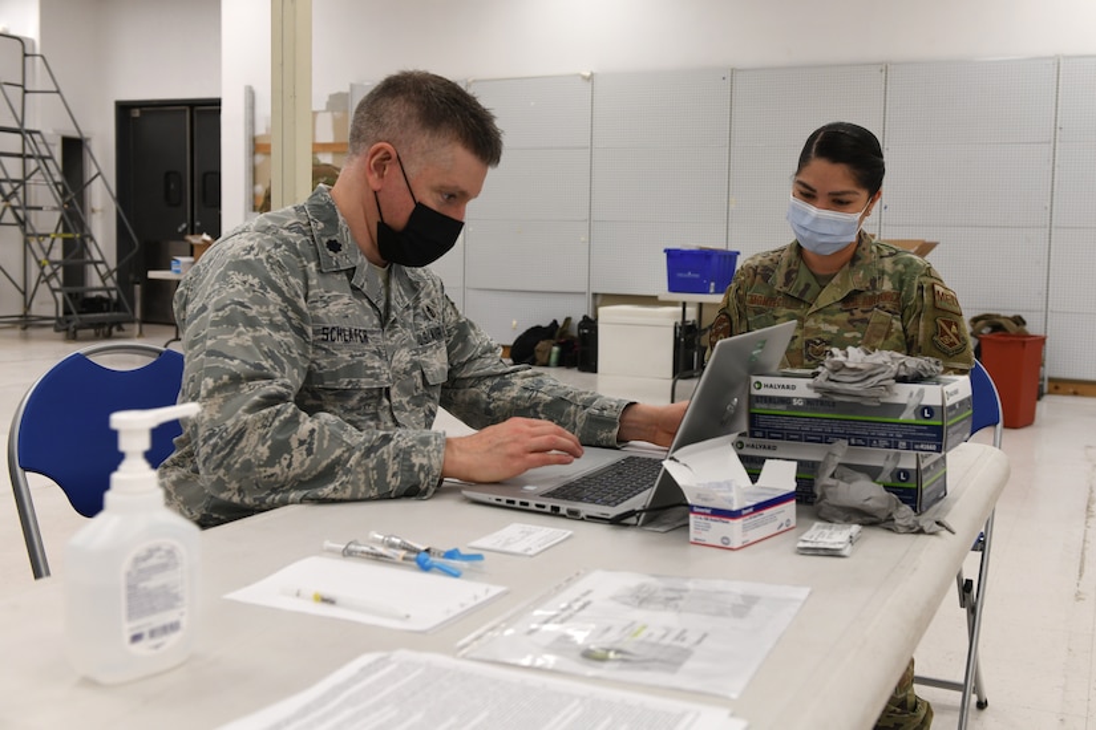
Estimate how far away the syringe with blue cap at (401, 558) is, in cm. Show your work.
Edge pixels: (324, 544), (460, 570)
Physical size ≈ 14.5 cm
Apparent size = √((460 − 324)² + (570 − 544)²) = 138 px
Focal length ≈ 1080 px
Depth = focal length × physical size ÷ apparent size = 1080 × 14.5 ÷ 138 = 113.5 cm
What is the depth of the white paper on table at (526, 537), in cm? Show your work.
Edge pixels: (467, 546), (572, 531)
Physical size ≈ 12.1 cm
Apparent size = √((572 − 467)² + (546 − 531)²) = 106 px
Depth = focal length × physical size ÷ apparent size = 1080 × 12.1 ÷ 106 = 123.3 cm
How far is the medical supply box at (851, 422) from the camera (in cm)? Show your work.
Edge pixels: (747, 412), (972, 415)
Physical size ≈ 28.8 cm
Apparent size = √((972 − 747)² + (415 − 412)²) = 225 px
Depth = focal length × physical size ÷ apparent size = 1080 × 28.8 ÷ 225 = 138.2 cm
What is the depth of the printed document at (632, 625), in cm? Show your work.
Edge pixels: (458, 651), (808, 590)
Physical size ≈ 30.8 cm
Apparent size = √((808 − 458)² + (651 − 590)²) = 355 px
Depth = focal length × physical size ÷ apparent size = 1080 × 30.8 ÷ 355 = 93.7 cm
